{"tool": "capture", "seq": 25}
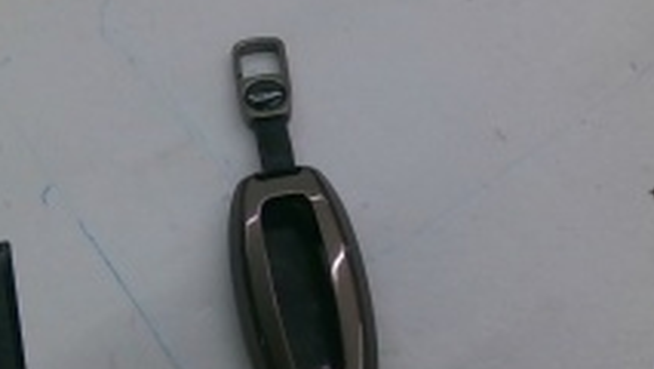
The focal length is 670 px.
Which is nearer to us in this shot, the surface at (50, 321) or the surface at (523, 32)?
the surface at (50, 321)
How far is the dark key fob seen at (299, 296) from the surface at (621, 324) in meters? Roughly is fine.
0.10 m
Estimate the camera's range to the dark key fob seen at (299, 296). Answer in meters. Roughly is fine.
0.20 m
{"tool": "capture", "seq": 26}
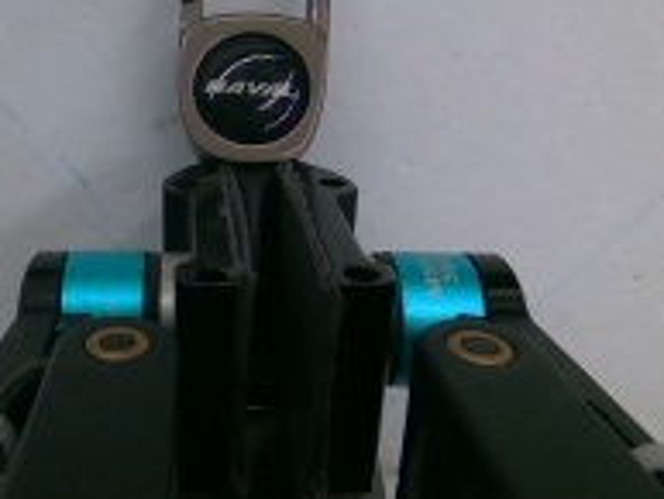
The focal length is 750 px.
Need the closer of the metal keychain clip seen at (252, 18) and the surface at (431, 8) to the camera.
the metal keychain clip seen at (252, 18)
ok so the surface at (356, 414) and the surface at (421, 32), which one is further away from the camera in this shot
the surface at (421, 32)
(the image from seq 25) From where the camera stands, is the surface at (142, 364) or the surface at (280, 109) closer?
the surface at (142, 364)
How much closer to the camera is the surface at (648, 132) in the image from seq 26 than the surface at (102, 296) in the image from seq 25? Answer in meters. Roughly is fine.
0.09 m
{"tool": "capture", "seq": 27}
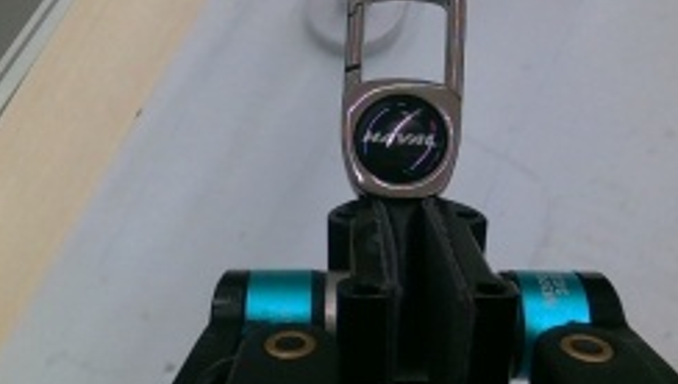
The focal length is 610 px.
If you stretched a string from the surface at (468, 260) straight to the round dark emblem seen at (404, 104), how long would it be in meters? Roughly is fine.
0.05 m
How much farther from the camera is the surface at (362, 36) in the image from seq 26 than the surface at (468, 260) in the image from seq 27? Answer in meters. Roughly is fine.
0.03 m
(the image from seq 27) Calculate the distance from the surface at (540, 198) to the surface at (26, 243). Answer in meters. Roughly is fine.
0.31 m
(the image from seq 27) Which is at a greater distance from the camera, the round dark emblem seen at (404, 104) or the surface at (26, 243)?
the surface at (26, 243)
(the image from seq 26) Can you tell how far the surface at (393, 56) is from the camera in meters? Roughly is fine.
0.12 m
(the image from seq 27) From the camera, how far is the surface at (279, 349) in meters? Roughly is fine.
0.07 m
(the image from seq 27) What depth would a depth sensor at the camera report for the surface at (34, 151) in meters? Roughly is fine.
0.38 m
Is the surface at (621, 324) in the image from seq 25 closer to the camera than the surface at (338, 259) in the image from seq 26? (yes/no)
no
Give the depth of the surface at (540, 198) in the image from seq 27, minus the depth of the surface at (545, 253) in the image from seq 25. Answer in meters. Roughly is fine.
0.11 m
